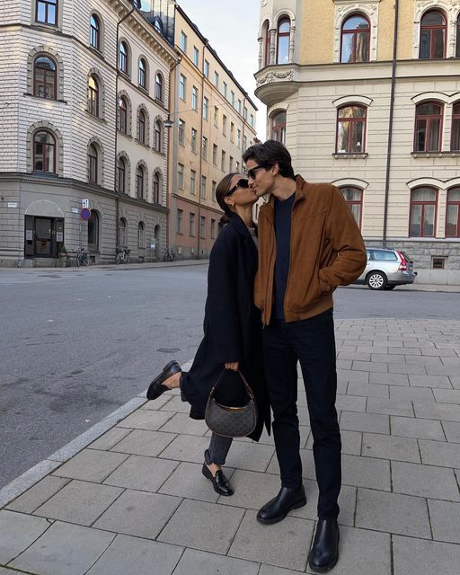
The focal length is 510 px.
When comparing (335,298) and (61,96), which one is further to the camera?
(61,96)

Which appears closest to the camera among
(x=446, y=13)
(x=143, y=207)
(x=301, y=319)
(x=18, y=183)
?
(x=301, y=319)

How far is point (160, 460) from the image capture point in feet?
10.4

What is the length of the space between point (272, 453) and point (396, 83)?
23143 millimetres

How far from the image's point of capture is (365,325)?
869cm

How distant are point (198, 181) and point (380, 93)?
79.2ft

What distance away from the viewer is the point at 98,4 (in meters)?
29.2

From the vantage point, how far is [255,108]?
208ft

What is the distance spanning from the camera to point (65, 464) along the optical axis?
10.1 ft

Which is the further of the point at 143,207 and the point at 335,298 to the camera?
the point at 143,207

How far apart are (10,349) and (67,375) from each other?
4.80 feet

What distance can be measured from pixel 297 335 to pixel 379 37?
2441cm

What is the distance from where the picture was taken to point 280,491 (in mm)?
2615

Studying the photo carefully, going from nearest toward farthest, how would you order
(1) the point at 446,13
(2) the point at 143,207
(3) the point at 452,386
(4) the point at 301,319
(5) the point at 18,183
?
(4) the point at 301,319, (3) the point at 452,386, (1) the point at 446,13, (5) the point at 18,183, (2) the point at 143,207

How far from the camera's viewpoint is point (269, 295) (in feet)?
7.93

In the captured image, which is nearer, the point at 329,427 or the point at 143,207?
the point at 329,427

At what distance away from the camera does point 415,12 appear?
22469 mm

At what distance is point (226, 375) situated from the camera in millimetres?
2562

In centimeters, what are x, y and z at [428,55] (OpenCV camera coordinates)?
(885, -1037, 2275)

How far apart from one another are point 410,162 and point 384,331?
675 inches

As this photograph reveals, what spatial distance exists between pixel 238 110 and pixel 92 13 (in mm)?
28854

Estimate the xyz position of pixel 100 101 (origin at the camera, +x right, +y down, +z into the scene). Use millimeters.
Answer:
(-7735, -11053, 30344)

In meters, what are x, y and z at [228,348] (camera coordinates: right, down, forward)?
(-0.01, 0.30, 2.48)
